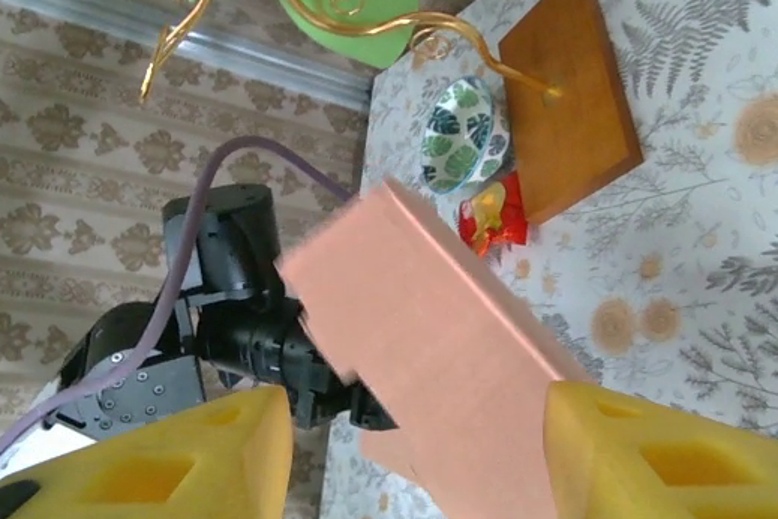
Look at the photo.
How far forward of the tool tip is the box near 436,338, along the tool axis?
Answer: 46 millimetres.
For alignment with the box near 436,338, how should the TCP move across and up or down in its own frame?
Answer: Right: 6 millimetres and down: 24 millimetres.
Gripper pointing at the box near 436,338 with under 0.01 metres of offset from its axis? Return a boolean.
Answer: False
